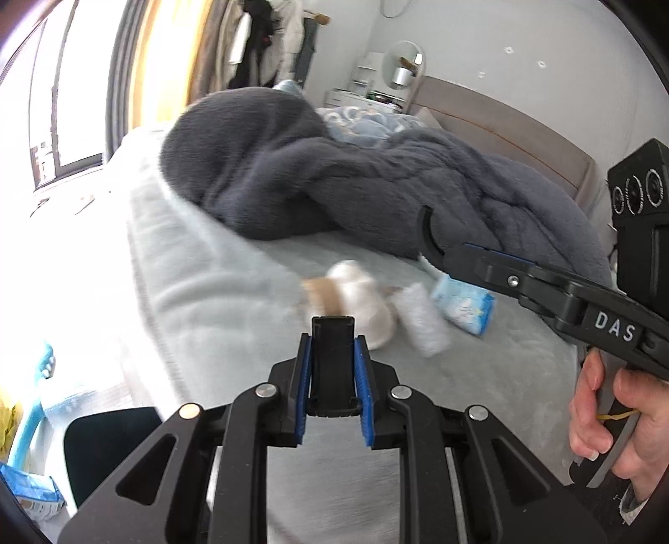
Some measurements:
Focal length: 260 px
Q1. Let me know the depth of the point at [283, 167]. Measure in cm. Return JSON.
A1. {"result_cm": 24}

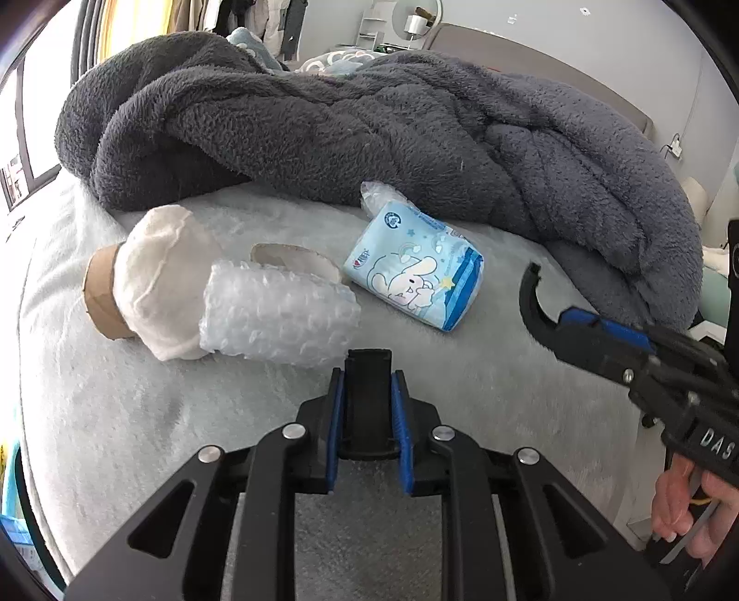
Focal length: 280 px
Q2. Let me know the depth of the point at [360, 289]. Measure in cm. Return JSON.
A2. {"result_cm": 17}

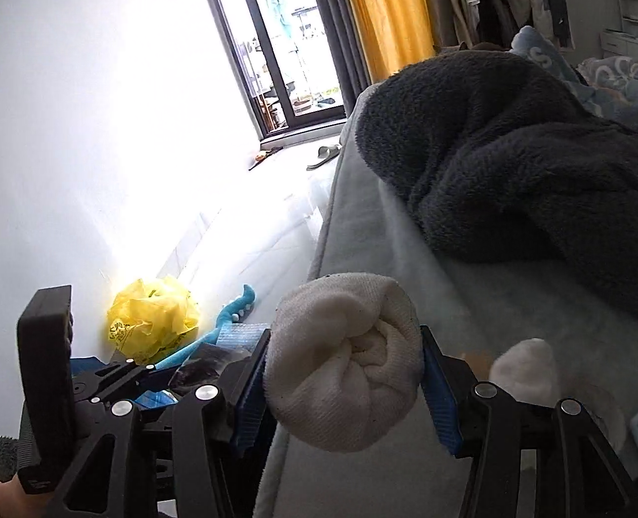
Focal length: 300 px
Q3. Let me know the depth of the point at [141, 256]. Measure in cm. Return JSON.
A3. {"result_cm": 108}

